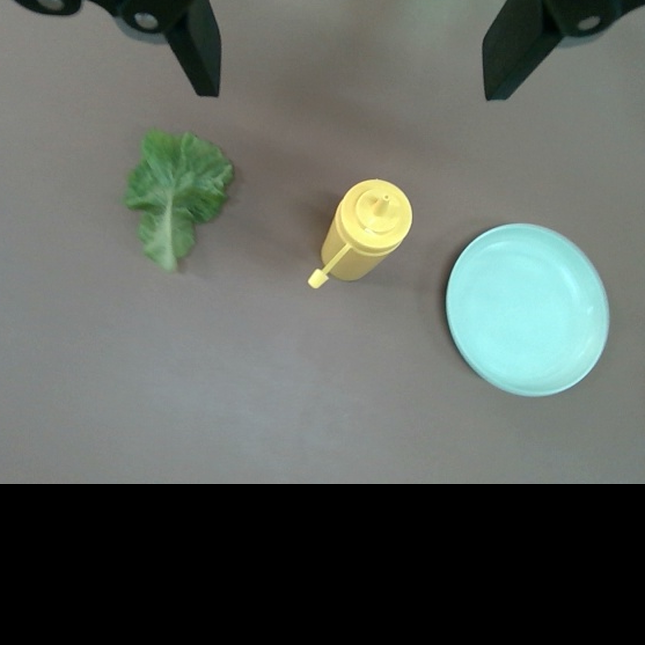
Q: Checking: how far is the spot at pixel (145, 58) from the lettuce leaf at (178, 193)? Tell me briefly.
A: Roughly 19.3cm.
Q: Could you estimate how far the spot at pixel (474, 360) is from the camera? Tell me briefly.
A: Looks like 50.5cm.
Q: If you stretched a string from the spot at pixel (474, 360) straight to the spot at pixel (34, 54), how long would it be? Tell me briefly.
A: It's about 63.9cm.
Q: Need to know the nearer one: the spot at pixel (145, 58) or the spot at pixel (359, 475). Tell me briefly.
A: The spot at pixel (359, 475), it seems.
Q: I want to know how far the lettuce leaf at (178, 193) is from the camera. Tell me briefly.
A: Around 50.3cm.
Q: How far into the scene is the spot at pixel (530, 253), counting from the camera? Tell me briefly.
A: Close to 55.1cm.
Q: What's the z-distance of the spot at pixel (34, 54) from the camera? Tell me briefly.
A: Maybe 54.2cm.
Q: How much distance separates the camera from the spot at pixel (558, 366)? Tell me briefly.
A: 51.7cm, roughly.
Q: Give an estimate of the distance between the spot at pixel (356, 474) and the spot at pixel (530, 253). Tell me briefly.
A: roughly 33.1cm
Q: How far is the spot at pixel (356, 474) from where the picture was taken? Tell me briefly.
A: Looks like 47.9cm.
